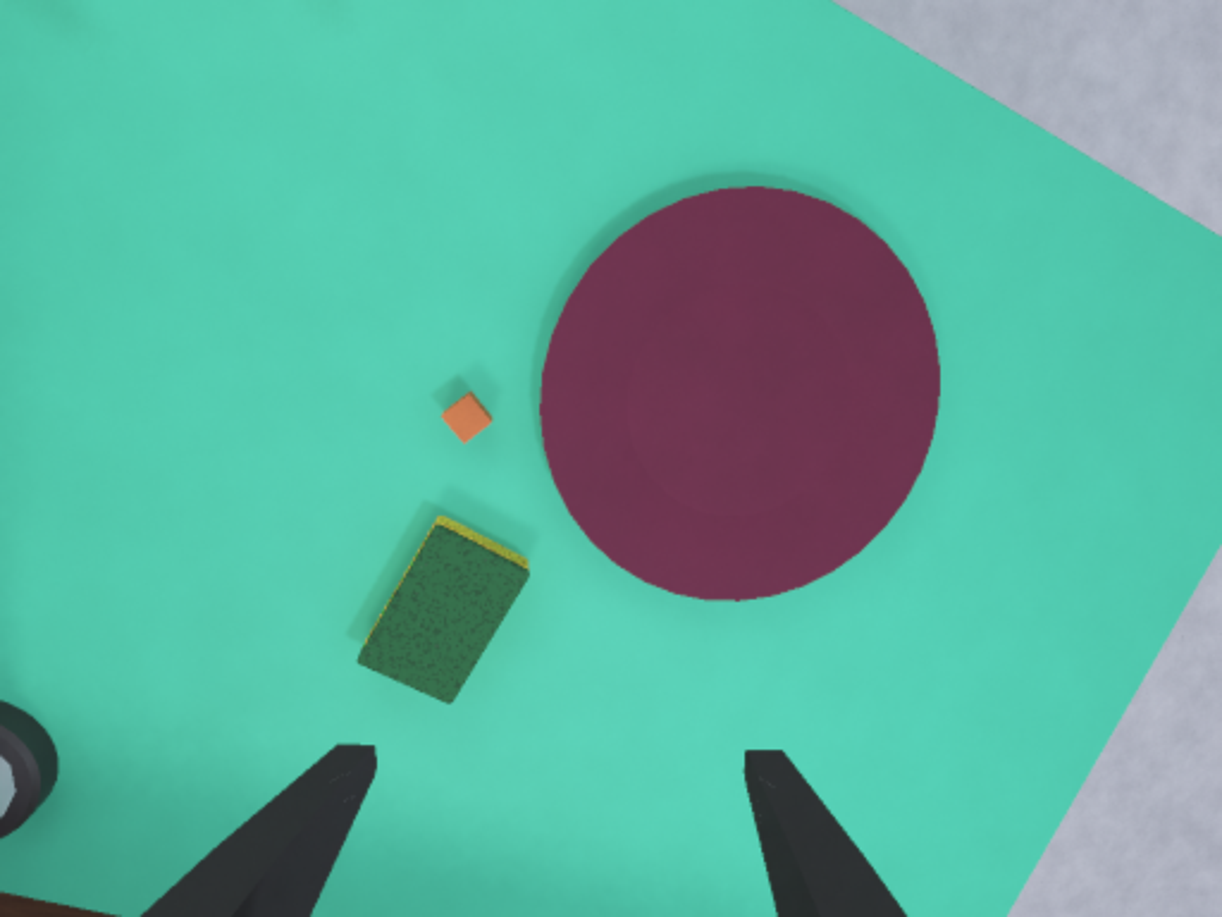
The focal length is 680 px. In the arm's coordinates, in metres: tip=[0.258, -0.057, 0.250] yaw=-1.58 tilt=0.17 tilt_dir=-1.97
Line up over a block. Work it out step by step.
Block: at (466, 416)
Where the gripper would land: (523, 451)
Error right in the image ≈ -0.033 m
Error up in the image ≈ 0.025 m
Image right, in the arm's axes = (cos(yaw), sin(yaw)) = (cos(-1.58), sin(-1.58)) = (-0.009, -1.000)
Image up, in the arm's axes = (-sin(yaw), cos(yaw)) = (1.000, -0.009)
Move = error right * image right + error up * image up = -0.033 * (-0.009, -1.000) + 0.025 * (1.000, -0.009) = (0.025, 0.033) m
New position = tip + move = (0.258, -0.057) + (0.025, 0.033) = (0.283, -0.024) m
Distance to move = sqrt(0.025^2 + 0.033^2) = 0.041 m
Lined up to begin with (within 0.02 m)? 0.041 >= 0.02, so no
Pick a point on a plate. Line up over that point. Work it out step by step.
Plate: at (741, 392)
Where the gripper would land: (523, 451)
Error right in the image ≈ 0.138 m
Error up in the image ≈ 0.036 m
Image right, in the arm's axes = (cos(yaw), sin(yaw)) = (cos(-1.58), sin(-1.58)) = (-0.009, -1.000)
Image up, in the arm's axes = (-sin(yaw), cos(yaw)) = (1.000, -0.009)
Move = error right * image right + error up * image up = 0.138 * (-0.009, -1.000) + 0.036 * (1.000, -0.009) = (0.035, -0.138) m
New position = tip + move = (0.258, -0.057) + (0.035, -0.138) = (0.293, -0.195) m
Distance to move = sqrt(0.035^2 + (-0.138)^2) = 0.142 m
Lined up to begin with (within 0.02 m)? 0.142 >= 0.02, so no
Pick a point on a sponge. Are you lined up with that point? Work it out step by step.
Sponge: at (445, 610)
Where the gripper would land: (523, 451)
Error right in the image ≈ -0.049 m
Error up in the image ≈ -0.092 m
Image right, in the arm's axes = (cos(yaw), sin(yaw)) = (cos(-1.58), sin(-1.58)) = (-0.009, -1.000)
Image up, in the arm's axes = (-sin(yaw), cos(yaw)) = (1.000, -0.009)
Move = error right * image right + error up * image up = -0.049 * (-0.009, -1.000) + (-0.092) * (1.000, -0.009) = (-0.092, 0.050) m
New position = tip + move = (0.258, -0.057) + (-0.092, 0.050) = (0.166, -0.007) m
Distance to move = sqrt((-0.092)^2 + 0.050^2) = 0.105 m
Lined up (within 0.02 m)? 0.105 >= 0.02, so no
